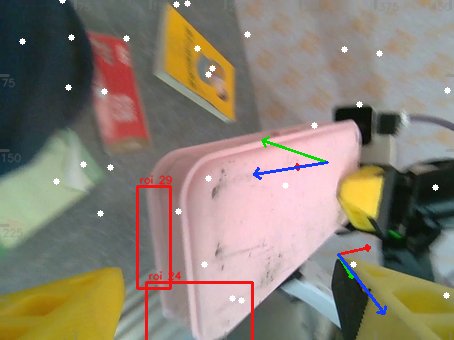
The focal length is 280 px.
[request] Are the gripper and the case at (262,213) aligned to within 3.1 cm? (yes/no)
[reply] yes
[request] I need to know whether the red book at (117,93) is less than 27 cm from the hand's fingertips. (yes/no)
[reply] no
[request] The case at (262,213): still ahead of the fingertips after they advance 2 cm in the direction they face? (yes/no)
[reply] yes
